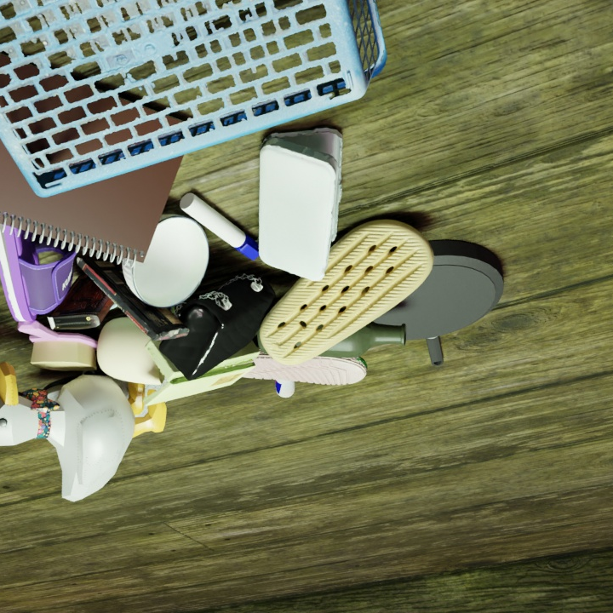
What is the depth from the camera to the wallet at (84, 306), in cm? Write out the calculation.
Edges: (91, 279), (51, 329)
Real size parallel to the image plane ≈ 8.2 cm
Size in the image = √((91 - 51)² + (329 - 279)²) = 64 px
Focal length ≈ 780 px
Distance from the camera = focal length · real size / size in the image = 780 · 8.2 / 64 = 99.9 cm
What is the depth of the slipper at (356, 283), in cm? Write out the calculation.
Edges: (267, 354), (418, 232)
Real size parallel to the image plane ≈ 26.1 cm
Size in the image = √((418 - 267)² + (354 - 232)²) = 194 px
Distance from the camera = focal length · real size / size in the image = 780 · 26.1 / 194 = 104.9 cm
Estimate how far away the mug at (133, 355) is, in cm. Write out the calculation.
Edges: (127, 317), (127, 382)
Real size parallel to the image plane ≈ 9.7 cm
Size in the image = 382 - 317 = 65 px
Distance from the camera = focal length · real size / size in the image = 780 · 9.7 / 65 = 116.4 cm
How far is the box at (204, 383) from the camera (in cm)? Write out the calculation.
Edges: (147, 350), (260, 353)
Real size parallel to the image plane ≈ 16.3 cm
Size in the image = √((260 - 147)² + (353 - 350)²) = 113 px
Distance from the camera = focal length · real size / size in the image = 780 · 16.3 / 113 = 112.5 cm
